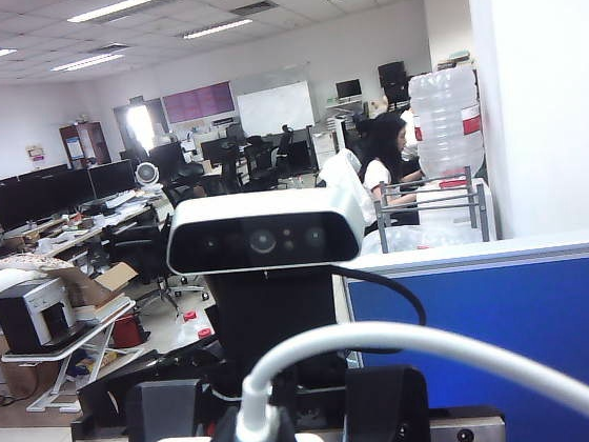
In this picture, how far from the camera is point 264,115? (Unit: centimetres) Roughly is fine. roughly 601 cm
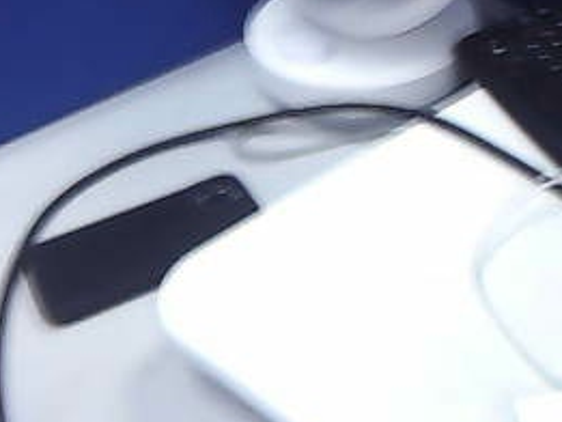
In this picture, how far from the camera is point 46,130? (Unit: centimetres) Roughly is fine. roughly 85 cm
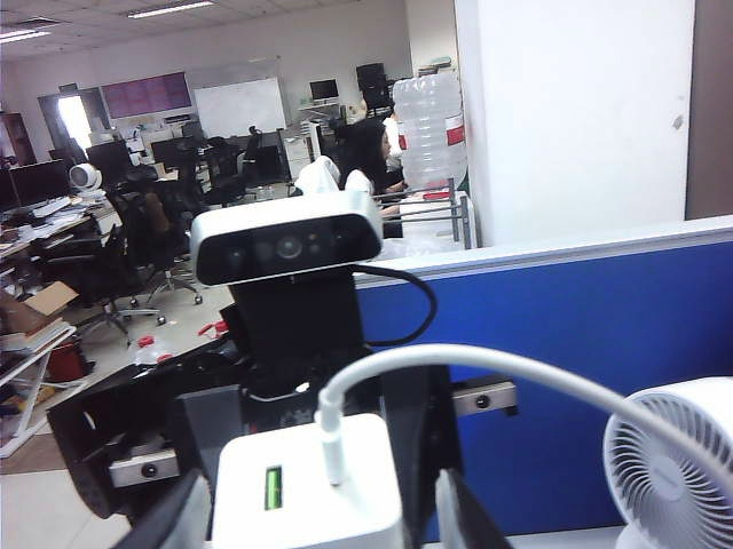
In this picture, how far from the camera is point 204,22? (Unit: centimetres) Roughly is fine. roughly 570 cm
